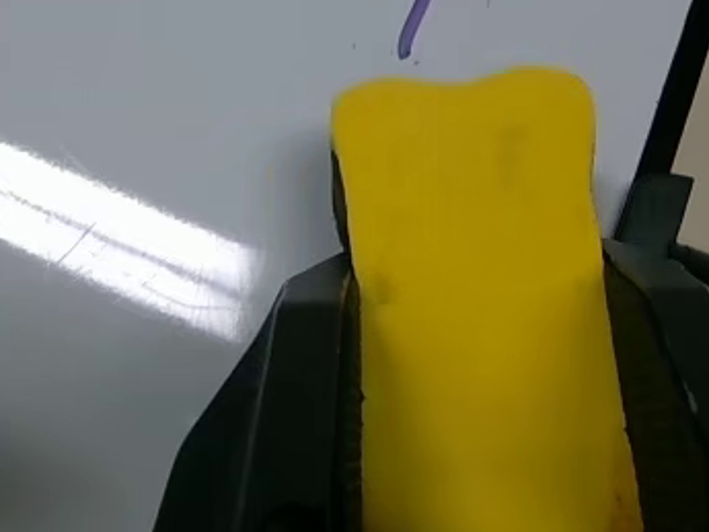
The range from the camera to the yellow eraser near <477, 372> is 9.0 cm.
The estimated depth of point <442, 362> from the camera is 9.1 cm.
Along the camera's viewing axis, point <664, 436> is 7.3 cm out.
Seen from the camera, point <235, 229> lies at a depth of 11.9 cm.
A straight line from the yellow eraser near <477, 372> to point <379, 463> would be 1.4 cm long.
